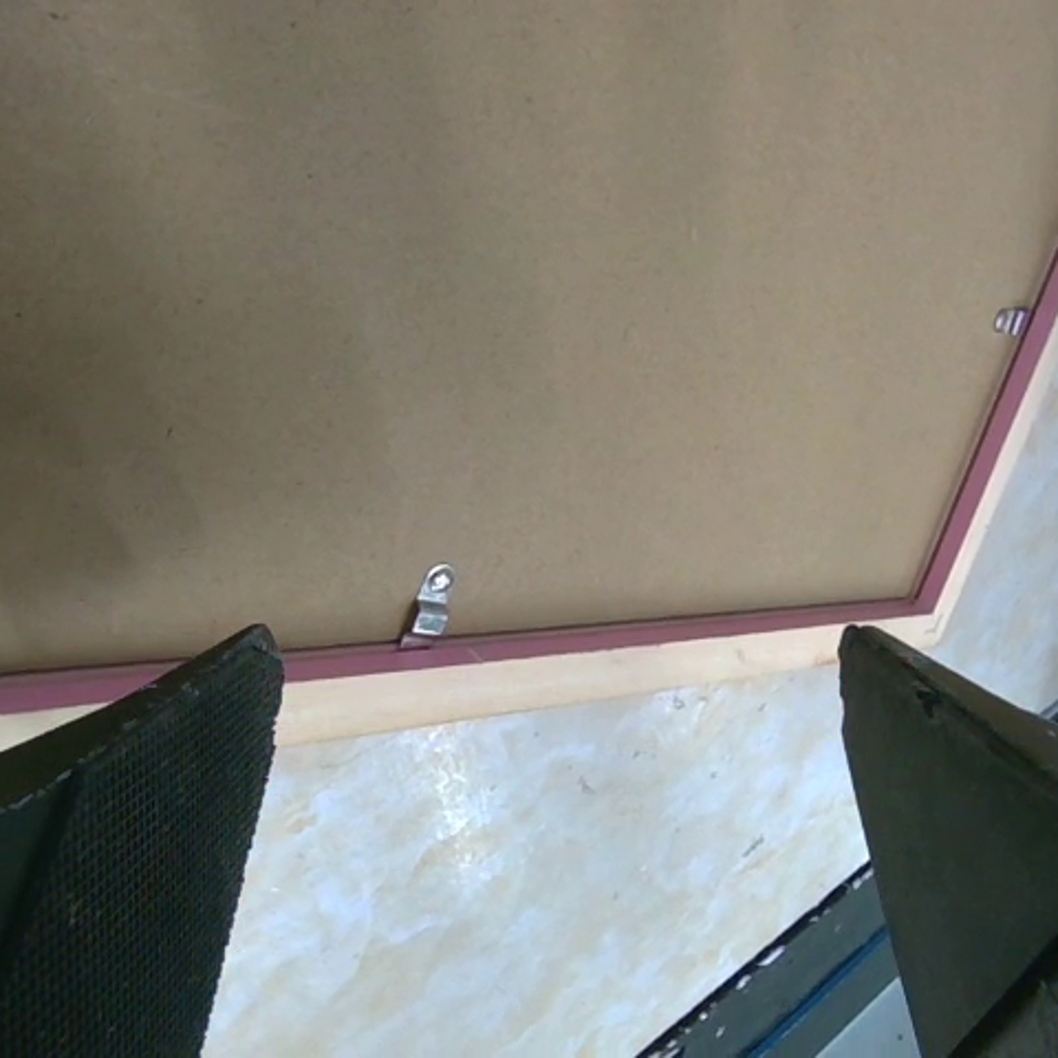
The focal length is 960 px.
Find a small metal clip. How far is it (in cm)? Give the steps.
Location: (437, 585)
Edges: (419, 647), (447, 566)
Size in pixels = √((447 − 419)² + (647 − 566)²) = 86 px
Real size ≈ 2.0 cm
Depth = focal length × real size / size in pixels = 960 × 2.0 / 86 = 22.3 cm
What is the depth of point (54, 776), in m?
0.087
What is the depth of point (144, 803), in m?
0.099
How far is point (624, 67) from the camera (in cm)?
18.4
